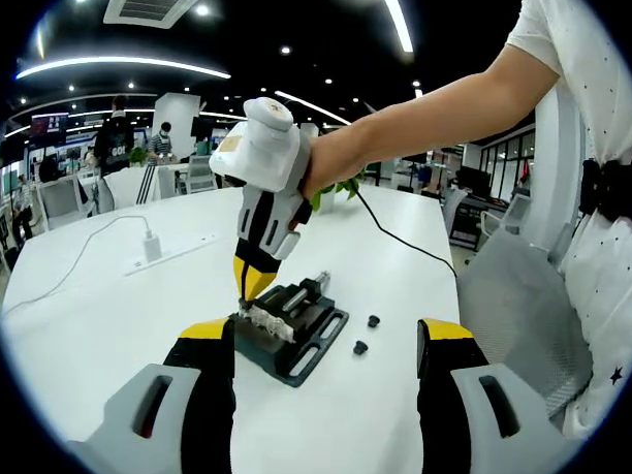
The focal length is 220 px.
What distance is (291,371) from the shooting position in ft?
0.717

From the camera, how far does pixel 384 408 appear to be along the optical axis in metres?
0.173

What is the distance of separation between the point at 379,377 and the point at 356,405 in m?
0.050

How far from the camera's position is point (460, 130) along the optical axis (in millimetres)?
165

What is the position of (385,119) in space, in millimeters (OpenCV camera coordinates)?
(67, -114, 182)

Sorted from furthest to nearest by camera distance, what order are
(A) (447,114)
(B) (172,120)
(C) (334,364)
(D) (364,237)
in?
(B) (172,120)
(D) (364,237)
(C) (334,364)
(A) (447,114)

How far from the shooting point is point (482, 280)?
13.16 inches

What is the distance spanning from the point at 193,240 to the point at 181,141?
5.482m

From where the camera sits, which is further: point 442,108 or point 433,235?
point 433,235

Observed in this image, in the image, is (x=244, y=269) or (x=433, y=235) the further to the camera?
(x=433, y=235)

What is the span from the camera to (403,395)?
0.614 ft

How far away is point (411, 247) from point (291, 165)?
521mm

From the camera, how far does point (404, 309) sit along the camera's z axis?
0.347 meters

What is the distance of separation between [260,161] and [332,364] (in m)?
0.235

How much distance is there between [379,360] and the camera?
0.791 feet

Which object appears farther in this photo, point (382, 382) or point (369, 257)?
point (369, 257)

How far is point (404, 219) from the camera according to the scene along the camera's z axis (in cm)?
91.1

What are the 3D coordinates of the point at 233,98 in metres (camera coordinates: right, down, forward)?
(-2.315, -3.812, 4.877)

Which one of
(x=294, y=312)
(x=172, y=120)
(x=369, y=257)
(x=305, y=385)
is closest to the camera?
(x=305, y=385)

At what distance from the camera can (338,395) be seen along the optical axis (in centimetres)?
19.2

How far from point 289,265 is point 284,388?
11.33 inches

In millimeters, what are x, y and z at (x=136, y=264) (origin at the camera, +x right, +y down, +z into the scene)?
(-393, 65, 357)

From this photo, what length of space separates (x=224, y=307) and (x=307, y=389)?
18.3cm
